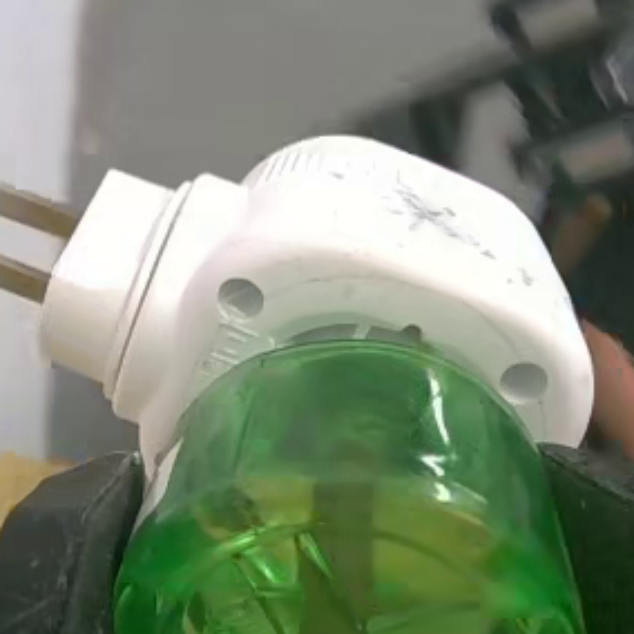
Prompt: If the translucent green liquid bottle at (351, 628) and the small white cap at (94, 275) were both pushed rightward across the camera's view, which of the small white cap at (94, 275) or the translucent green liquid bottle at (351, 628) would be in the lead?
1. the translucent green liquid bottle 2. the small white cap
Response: 1

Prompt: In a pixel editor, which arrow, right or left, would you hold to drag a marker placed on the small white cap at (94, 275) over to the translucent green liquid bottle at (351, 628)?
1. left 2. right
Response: 2

